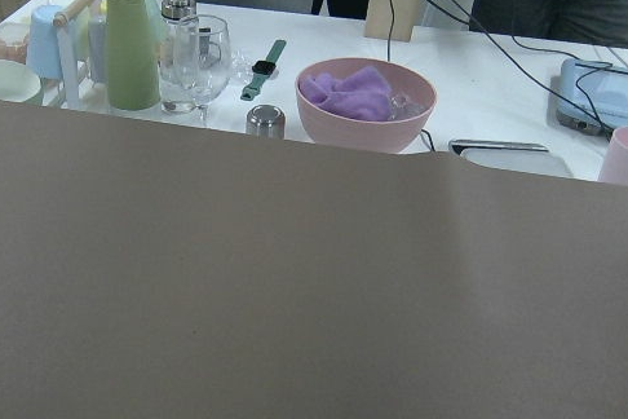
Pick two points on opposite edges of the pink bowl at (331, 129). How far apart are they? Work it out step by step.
True span ~ 18.6 cm
Edges: (297, 95), (430, 112)
Span in pixels = sqrt((430 - 297)**2 + (112 - 95)**2) = 134 px
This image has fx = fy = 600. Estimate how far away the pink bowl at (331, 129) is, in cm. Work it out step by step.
Depth = focal length * true span / span in pixels = 600 * 18.6 / 134 = 83.3 cm
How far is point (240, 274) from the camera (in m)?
0.548
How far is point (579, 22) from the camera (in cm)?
135.1
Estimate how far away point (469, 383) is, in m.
0.466
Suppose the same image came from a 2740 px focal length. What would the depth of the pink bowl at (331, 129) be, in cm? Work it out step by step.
Depth = focal length * true span / span in pixels = 2740 * 18.6 / 134 = 380.3 cm
